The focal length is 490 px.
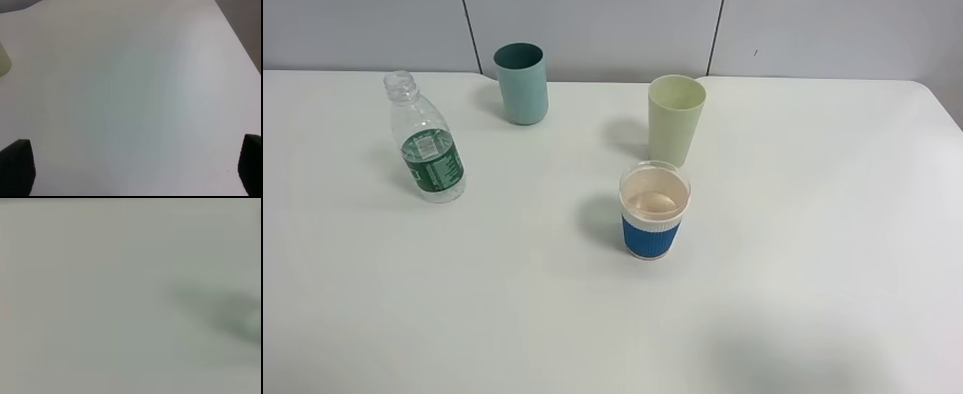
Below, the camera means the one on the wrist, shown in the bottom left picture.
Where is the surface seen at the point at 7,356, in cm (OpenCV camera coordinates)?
(-11.3, 5.5, 47.1)

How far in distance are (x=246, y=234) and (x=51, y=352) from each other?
27.2 centimetres

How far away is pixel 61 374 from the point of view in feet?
1.458

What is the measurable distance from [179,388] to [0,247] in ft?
1.035

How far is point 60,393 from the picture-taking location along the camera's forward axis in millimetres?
428

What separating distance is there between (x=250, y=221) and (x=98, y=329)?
254 mm

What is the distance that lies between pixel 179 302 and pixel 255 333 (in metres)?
0.088

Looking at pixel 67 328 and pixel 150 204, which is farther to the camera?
pixel 150 204

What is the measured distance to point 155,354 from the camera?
1.476ft

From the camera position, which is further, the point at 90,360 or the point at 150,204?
the point at 150,204

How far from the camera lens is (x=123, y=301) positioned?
51.4 centimetres

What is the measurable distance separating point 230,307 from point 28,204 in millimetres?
350

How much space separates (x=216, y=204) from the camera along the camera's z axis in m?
0.654

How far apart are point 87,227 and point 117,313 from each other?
0.585 ft

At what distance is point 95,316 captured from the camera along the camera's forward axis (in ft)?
1.639

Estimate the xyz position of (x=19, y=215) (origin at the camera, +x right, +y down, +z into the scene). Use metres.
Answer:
(-0.147, -0.107, 0.680)

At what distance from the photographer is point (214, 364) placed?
1.414 ft

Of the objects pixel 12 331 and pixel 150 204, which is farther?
pixel 150 204

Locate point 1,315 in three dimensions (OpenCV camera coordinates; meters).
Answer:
(-0.130, 0.020, 0.517)

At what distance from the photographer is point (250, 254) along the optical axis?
1.812ft

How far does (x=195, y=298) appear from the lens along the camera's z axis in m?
0.504
